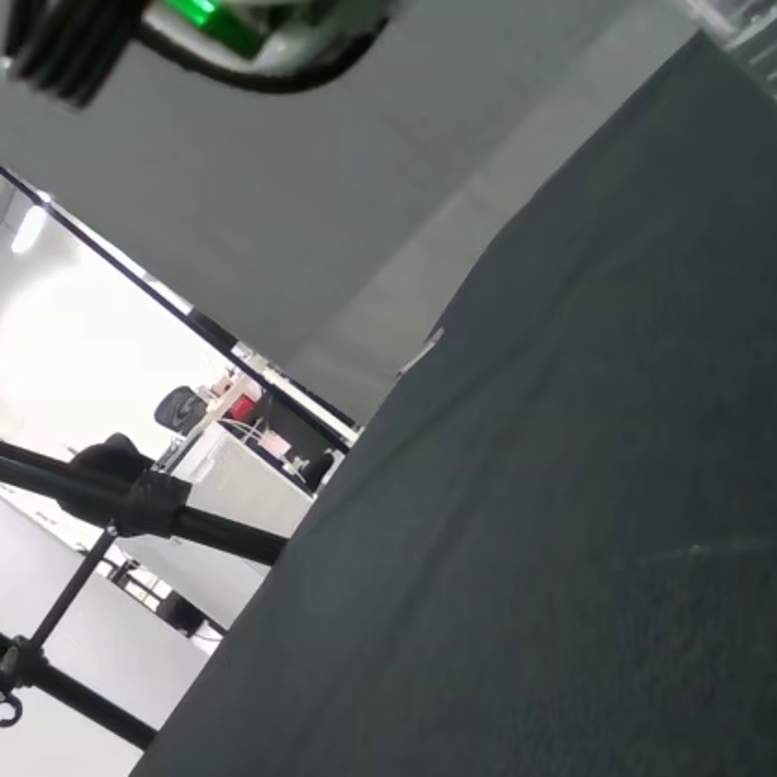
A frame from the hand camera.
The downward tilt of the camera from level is 6°.
